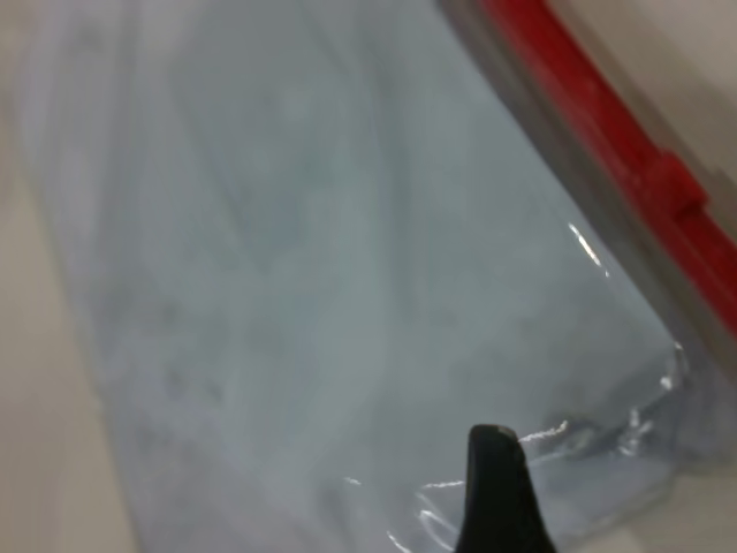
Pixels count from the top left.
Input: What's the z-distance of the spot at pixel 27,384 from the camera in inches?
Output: 11.7in.
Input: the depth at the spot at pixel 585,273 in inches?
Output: 5.2in.
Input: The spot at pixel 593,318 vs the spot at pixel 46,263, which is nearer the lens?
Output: The spot at pixel 593,318.
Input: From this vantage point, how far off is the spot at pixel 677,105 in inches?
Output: 4.7in.
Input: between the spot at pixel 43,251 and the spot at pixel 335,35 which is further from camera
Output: The spot at pixel 43,251.
